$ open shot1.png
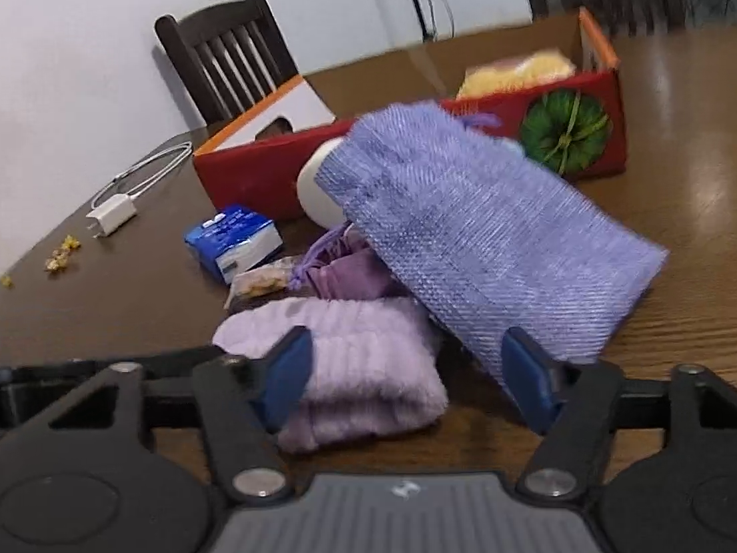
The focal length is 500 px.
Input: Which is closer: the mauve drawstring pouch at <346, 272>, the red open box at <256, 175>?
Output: the mauve drawstring pouch
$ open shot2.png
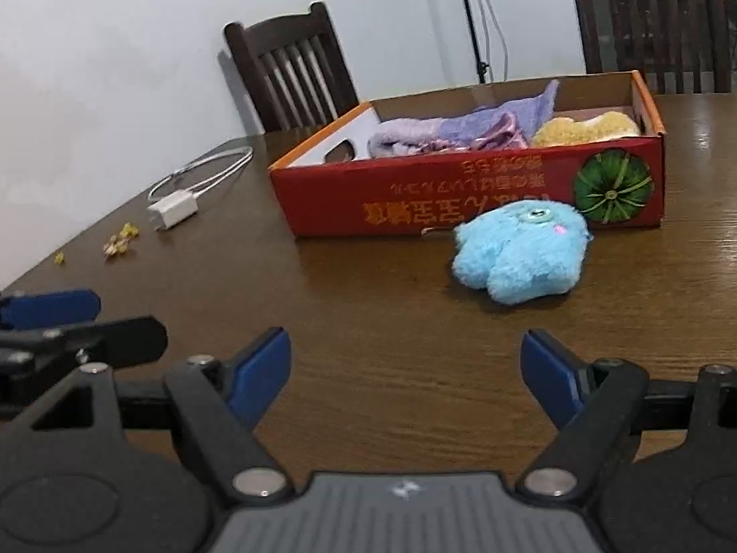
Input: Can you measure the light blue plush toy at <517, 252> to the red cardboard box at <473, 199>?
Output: 86 millimetres
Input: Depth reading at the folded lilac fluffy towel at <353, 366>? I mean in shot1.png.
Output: 175 millimetres
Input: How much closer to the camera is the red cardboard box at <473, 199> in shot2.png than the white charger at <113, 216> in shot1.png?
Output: 141 millimetres
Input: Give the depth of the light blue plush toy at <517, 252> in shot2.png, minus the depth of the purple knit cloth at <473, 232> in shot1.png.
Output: 102 millimetres
